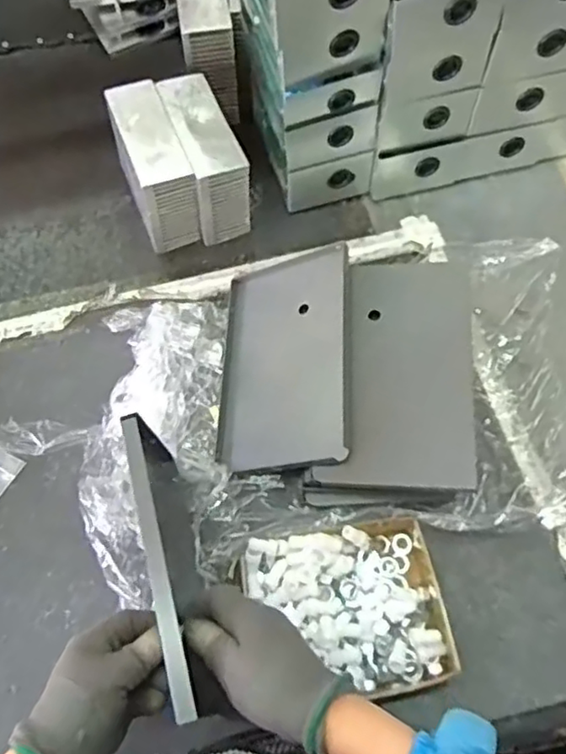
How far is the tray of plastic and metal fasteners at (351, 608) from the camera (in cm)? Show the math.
Endpoints: (244, 592), (441, 593)
True size ≈ 17.3 cm
Size in pixels = √((441 − 244)² + (593 − 592)²) = 197 px
Focal length ≈ 640 px
Distance = focal length × true size ÷ size in pixels = 640 × 17.3 ÷ 197 = 56.2 cm
